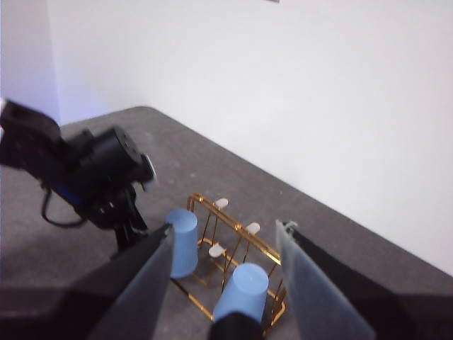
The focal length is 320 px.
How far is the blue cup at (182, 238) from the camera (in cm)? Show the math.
Actual span ≈ 12.2 cm
Edges: (180, 208), (186, 275)
Apparent span = √((186 − 180)² + (275 − 208)²) = 67 px
Distance = focal length × actual span ÷ apparent span = 320 × 12.2 ÷ 67 = 58.3 cm
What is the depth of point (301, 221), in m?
0.84
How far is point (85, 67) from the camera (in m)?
1.28
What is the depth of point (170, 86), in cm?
108.7
